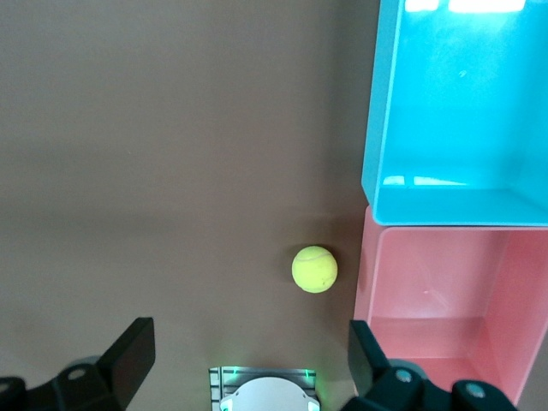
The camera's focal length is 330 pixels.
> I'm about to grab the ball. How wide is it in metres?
About 0.066 meters.
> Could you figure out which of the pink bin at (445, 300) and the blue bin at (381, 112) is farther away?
The pink bin.
